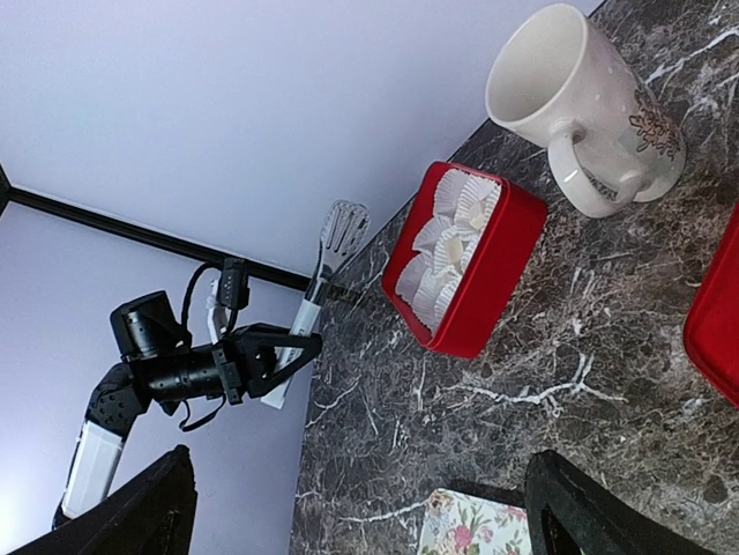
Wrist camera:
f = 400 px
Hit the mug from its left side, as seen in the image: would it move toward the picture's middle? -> no
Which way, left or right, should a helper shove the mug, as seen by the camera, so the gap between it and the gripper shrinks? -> left
